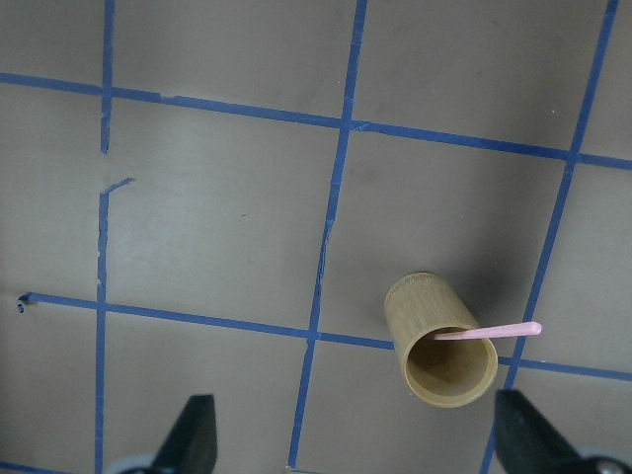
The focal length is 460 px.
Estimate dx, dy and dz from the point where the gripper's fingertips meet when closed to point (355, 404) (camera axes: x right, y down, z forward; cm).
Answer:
(3.4, 14.3, 39.2)

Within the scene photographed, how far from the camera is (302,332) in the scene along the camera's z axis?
1.739 feet

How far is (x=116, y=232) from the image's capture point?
504 millimetres

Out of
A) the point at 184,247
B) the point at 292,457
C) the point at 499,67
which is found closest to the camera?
the point at 499,67

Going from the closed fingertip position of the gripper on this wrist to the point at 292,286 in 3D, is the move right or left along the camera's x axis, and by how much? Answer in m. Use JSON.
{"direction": "left", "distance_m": 0.040}

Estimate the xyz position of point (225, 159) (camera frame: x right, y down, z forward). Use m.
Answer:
(-0.097, -0.081, 0.482)

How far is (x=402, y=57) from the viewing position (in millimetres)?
453

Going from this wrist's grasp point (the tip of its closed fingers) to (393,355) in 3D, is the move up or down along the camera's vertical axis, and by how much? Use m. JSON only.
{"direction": "down", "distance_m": 0.080}

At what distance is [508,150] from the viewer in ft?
1.553

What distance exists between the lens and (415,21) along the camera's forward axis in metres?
0.444

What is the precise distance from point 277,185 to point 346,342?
0.197 meters

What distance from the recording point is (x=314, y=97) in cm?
46.4

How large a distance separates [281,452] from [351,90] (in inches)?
17.24

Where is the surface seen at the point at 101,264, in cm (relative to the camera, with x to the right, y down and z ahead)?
(-24.3, 3.0, 51.4)

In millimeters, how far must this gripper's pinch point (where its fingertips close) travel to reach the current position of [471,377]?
299

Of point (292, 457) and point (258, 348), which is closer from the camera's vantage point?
point (258, 348)

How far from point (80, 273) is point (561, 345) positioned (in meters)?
0.554

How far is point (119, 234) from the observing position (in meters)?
0.505

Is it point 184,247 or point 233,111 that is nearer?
point 233,111

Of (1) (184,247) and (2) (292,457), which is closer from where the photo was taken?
(1) (184,247)

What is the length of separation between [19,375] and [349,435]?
0.407 meters

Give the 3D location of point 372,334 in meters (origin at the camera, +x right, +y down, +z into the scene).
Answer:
(0.063, 0.112, 0.529)

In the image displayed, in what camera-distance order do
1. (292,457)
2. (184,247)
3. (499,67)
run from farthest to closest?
(292,457) > (184,247) > (499,67)

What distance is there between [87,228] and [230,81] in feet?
0.739

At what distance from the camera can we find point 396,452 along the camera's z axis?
0.568 metres

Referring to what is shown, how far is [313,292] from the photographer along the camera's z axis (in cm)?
51.7

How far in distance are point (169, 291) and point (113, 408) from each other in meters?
0.174
